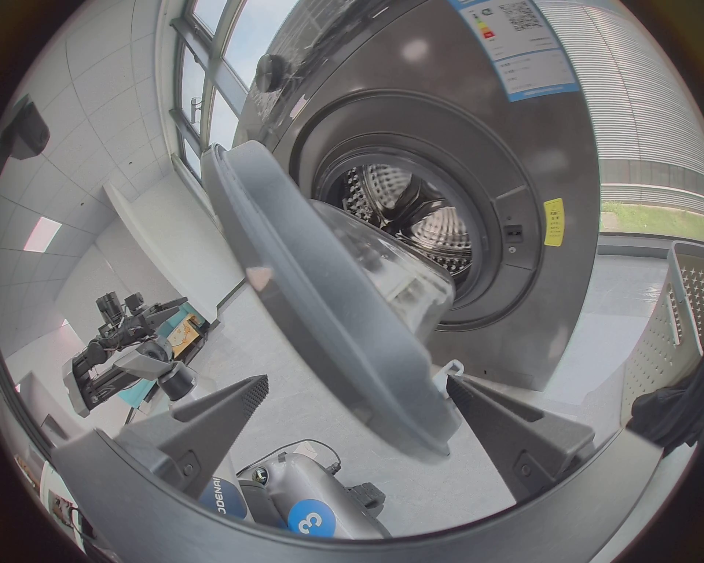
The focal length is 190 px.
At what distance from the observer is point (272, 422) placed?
70.5 centimetres

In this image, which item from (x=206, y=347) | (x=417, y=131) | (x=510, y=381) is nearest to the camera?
(x=417, y=131)

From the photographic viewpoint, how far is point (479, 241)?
0.690 ft

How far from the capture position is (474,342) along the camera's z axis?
350mm

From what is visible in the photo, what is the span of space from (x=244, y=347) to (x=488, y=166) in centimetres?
178.7

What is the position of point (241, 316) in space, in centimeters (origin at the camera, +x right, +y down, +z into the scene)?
(-136.7, 43.4, 213.0)

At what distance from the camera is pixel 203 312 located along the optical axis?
2111mm

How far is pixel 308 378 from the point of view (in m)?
0.822

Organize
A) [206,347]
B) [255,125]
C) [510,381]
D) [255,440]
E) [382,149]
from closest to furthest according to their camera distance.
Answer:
1. [382,149]
2. [255,125]
3. [510,381]
4. [255,440]
5. [206,347]

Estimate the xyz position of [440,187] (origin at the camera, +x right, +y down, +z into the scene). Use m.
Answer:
(0.102, -0.108, 0.194)

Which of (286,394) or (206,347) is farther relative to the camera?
(206,347)

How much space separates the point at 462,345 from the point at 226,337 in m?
2.237

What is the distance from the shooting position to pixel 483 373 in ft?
1.328

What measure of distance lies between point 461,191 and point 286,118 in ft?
0.865

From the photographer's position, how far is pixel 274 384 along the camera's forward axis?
2.993ft

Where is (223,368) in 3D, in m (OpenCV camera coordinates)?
(-1.072, 0.731, 1.326)

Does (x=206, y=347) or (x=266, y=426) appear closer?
(x=266, y=426)

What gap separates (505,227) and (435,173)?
10.0 centimetres

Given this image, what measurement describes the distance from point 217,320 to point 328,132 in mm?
2908

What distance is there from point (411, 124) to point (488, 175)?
0.306 ft

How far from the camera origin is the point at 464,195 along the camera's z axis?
18.3 centimetres

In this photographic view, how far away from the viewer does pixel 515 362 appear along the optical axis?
11.84 inches

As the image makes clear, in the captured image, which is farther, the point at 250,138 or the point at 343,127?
the point at 250,138
